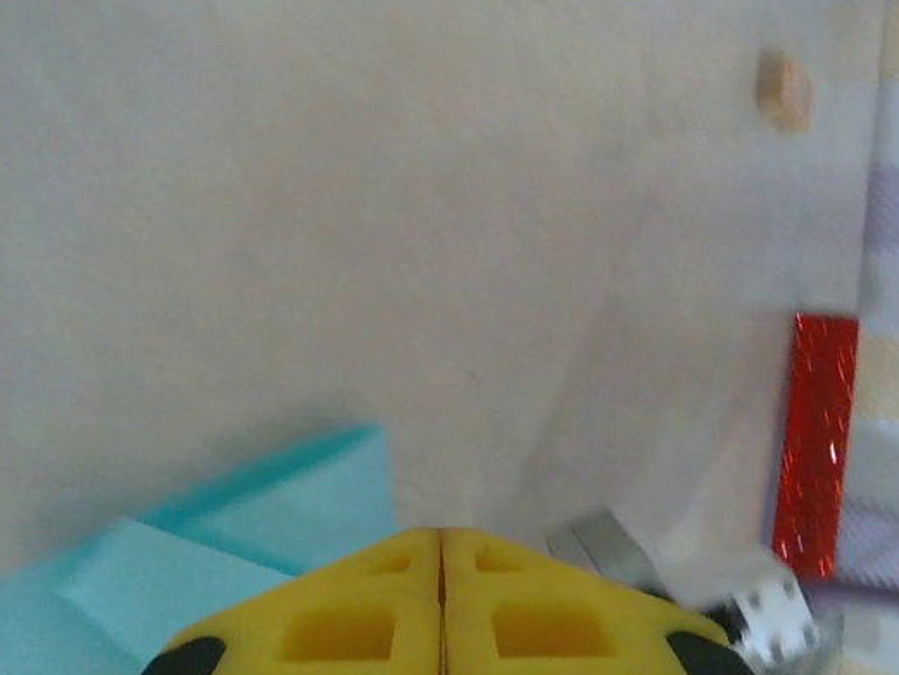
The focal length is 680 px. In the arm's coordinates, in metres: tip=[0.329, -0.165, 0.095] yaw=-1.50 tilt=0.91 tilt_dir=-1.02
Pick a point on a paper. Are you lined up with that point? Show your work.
Paper: pixel (206, 555)
Going straight down, the gripper lands at: (163, 455)
Error right in the picture ~ 0.005 m
Error up in the picture ~ -0.022 m
Picture right, in the arm's axes = (cos(yaw), sin(yaw)) = (cos(-1.50), sin(-1.50)) = (0.071, -0.997)
Picture up, in the arm's axes = (-sin(yaw), cos(yaw)) = (0.997, 0.071)
Move = error right * picture right + error up * picture up = 0.005 * (0.071, -0.997) + (-0.022) * (0.997, 0.071) = (-0.022, -0.007) m
New position = tip + move = (0.329, -0.165) + (-0.022, -0.007) = (0.307, -0.172) m
Length of the move = sqrt((-0.022)**2 + (-0.007)**2) = 0.023 m
Lined up (within 0.02 m)? 0.023 >= 0.02, so no
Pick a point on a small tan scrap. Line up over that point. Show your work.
Small tan scrap: pixel (785, 88)
Going straight down, the gripper lands at: (163, 455)
Error right in the picture ~ 0.368 m
Error up in the picture ~ 0.136 m
Picture right, in the arm's axes = (cos(yaw), sin(yaw)) = (cos(-1.50), sin(-1.50)) = (0.071, -0.997)
Picture up, in the arm's axes = (-sin(yaw), cos(yaw)) = (0.997, 0.071)
Move = error right * picture right + error up * picture up = 0.368 * (0.071, -0.997) + 0.136 * (0.997, 0.071) = (0.162, -0.357) m
New position = tip + move = (0.329, -0.165) + (0.162, -0.357) = (0.491, -0.522) m
Length of the move = sqrt(0.162**2 + (-0.357)**2) = 0.392 m
Already lined up (within 0.02 m)? 0.392 >= 0.02, so no
